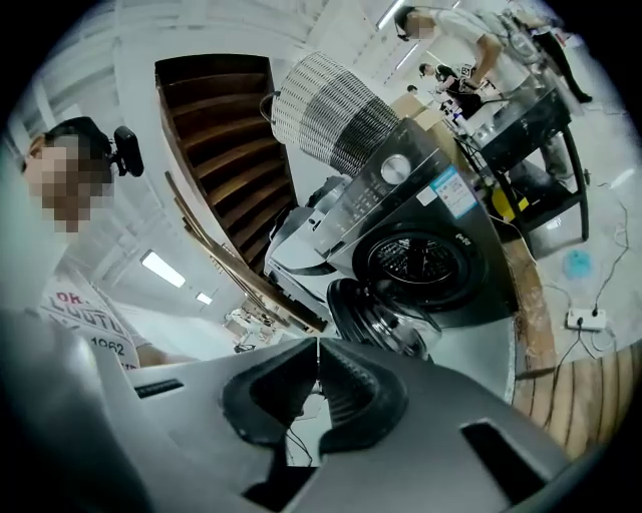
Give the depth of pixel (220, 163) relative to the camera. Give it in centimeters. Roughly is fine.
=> 106 cm
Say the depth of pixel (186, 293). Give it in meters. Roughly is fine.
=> 2.62 m
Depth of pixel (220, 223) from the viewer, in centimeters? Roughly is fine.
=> 126 cm
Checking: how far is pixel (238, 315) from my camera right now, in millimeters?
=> 3310 mm
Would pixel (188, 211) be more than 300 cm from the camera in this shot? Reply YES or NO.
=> NO
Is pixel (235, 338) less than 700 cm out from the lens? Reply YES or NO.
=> YES
